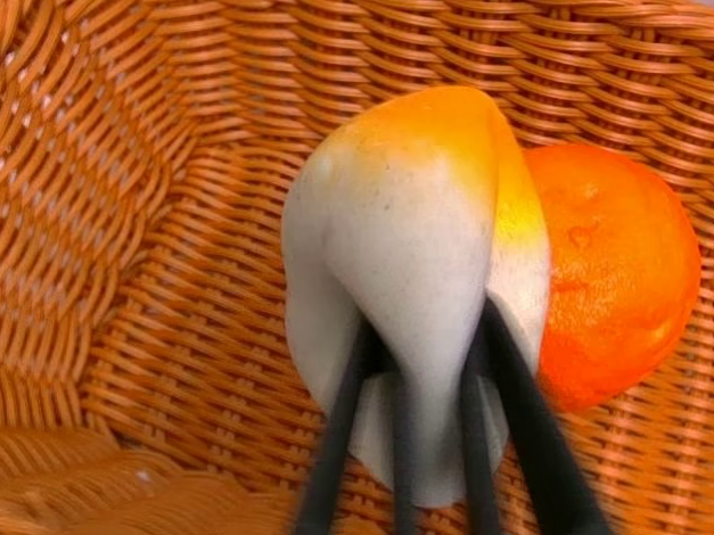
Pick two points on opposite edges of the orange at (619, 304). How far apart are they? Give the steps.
Real size ≈ 6.2 cm
Edges: (609, 151), (625, 389)
Size in pixels = sqrt((625 - 609)^2 + (389 - 151)^2) = 239 px
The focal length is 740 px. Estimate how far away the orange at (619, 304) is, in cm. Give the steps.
Distance from the camera = focal length * real size / size in pixels = 740 * 6.2 / 239 = 19.2 cm
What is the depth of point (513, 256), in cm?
12.2
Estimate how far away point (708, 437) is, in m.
0.237
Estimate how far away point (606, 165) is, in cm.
18.8
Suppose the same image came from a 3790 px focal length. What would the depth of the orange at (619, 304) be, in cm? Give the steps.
Distance from the camera = focal length * real size / size in pixels = 3790 * 6.2 / 239 = 98.3 cm
